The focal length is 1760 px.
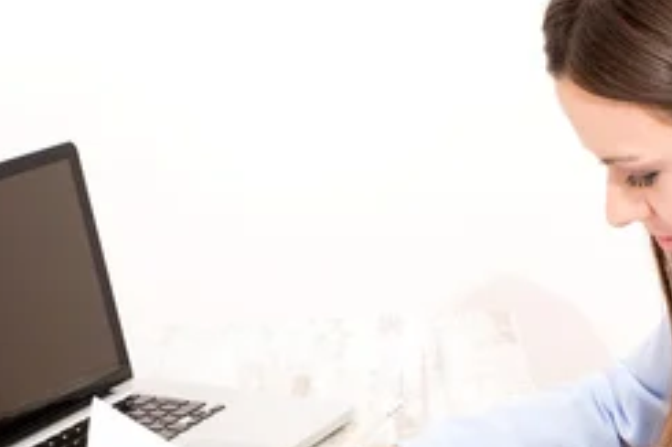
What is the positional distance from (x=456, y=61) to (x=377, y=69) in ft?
0.33

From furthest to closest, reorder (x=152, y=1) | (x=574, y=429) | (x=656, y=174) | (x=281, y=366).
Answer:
(x=152, y=1)
(x=281, y=366)
(x=574, y=429)
(x=656, y=174)

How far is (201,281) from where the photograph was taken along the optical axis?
230 cm

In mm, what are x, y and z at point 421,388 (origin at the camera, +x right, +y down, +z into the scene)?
(79, 153, 1633)

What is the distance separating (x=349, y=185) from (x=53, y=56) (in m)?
0.40

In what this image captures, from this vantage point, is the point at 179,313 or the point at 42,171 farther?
the point at 179,313

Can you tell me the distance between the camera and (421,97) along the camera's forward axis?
224cm

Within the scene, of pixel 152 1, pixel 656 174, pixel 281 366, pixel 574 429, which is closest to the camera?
pixel 656 174

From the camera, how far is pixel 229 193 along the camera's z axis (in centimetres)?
227

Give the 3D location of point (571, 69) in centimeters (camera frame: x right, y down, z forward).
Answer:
(16, -10, 116)

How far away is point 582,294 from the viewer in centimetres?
228

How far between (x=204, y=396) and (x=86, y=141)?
0.72m

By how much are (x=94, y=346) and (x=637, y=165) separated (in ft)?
2.16

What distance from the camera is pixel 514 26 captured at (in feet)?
7.26

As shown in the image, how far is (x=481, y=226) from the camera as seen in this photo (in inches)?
89.0

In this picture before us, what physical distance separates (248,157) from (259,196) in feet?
0.17

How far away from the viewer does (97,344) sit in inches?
64.3

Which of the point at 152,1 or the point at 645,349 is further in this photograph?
the point at 152,1

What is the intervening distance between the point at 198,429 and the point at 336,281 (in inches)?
30.7

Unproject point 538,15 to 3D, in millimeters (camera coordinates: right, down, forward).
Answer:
(253, -260, 2202)

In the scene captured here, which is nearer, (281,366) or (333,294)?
(281,366)

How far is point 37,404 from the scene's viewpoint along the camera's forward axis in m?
1.55

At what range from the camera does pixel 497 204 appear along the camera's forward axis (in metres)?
2.26
